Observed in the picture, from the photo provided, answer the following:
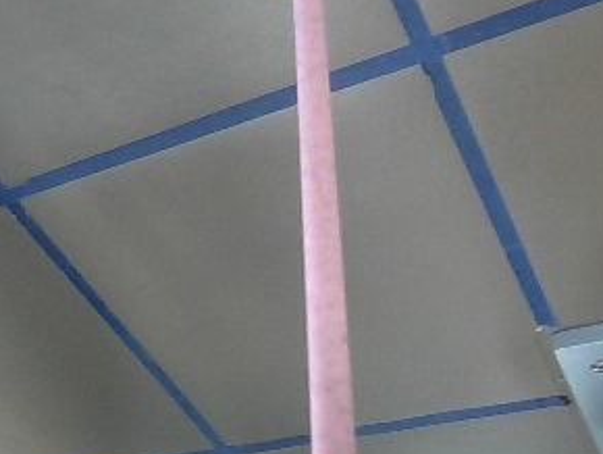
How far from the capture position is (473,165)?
18.27 inches

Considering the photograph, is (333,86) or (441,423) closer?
(333,86)

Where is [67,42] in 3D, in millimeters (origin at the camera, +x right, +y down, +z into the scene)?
(-108, -85, 453)

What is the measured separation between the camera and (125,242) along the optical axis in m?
0.54

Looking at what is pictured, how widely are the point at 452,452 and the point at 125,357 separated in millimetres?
219

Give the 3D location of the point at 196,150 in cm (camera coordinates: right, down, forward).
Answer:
(-5.2, -3.7, 48.4)

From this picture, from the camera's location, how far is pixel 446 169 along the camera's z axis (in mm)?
469

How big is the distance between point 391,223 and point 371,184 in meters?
0.03

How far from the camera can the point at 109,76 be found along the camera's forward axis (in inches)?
18.18

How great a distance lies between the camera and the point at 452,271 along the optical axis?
51.3 centimetres

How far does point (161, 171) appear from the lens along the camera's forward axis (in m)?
0.50

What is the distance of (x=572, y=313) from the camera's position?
519mm

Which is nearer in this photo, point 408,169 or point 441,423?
point 408,169

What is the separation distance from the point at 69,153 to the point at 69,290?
10.6 cm

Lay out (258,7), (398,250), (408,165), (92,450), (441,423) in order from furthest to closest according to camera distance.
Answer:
(92,450), (441,423), (398,250), (408,165), (258,7)

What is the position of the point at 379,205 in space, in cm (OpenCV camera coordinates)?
(3.9, -1.1, 49.0)

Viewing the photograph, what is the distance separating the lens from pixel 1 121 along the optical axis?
49.1cm

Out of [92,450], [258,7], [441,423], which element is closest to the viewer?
[258,7]

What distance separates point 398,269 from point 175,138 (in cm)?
13.7

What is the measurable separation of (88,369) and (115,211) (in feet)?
0.48

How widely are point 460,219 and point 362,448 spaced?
0.695 ft

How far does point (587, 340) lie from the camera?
0.52m

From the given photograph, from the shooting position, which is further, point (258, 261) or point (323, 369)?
point (258, 261)
